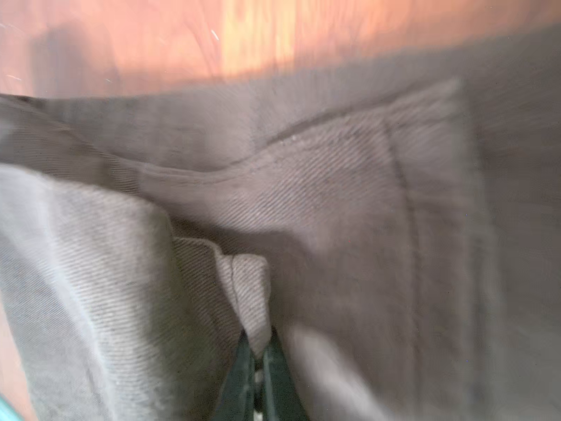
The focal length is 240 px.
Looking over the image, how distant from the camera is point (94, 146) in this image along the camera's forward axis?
130 mm

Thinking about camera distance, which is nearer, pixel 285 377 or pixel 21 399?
pixel 285 377

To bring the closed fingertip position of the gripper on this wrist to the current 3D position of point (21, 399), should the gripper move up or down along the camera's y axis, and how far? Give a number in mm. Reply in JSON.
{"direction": "down", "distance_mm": 198}

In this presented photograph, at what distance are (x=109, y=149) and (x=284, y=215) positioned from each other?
113 millimetres

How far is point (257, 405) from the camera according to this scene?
0.064m

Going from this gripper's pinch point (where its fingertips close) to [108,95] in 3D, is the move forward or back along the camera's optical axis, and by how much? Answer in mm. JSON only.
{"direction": "forward", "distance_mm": 36}

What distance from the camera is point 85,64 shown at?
0.135 metres

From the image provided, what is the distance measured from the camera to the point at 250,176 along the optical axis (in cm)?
9.7

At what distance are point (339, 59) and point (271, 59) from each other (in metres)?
0.027

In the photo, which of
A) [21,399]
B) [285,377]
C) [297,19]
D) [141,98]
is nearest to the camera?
[285,377]

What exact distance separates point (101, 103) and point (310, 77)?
0.419 feet

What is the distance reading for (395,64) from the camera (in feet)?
0.263

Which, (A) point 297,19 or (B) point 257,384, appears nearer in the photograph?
(B) point 257,384

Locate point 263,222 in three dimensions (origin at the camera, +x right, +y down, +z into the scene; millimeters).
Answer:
(-8, 5, 98)

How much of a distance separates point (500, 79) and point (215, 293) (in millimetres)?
117

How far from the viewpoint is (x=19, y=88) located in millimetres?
169

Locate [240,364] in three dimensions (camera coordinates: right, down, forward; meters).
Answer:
(-0.013, 0.044, 0.073)

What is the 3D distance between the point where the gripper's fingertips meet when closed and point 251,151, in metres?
0.072

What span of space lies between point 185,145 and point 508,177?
12.1 cm

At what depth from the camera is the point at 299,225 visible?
0.095 metres

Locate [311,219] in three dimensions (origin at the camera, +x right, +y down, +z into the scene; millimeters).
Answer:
(11, 3, 93)

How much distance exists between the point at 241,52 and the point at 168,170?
0.060 m

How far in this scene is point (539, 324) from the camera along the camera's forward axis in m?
0.080

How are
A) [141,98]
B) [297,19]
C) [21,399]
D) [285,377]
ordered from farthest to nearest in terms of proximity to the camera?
[21,399], [141,98], [297,19], [285,377]

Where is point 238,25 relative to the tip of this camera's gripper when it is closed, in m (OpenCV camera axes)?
(-0.008, -0.122, 0.002)

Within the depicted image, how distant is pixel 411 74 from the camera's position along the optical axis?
79mm
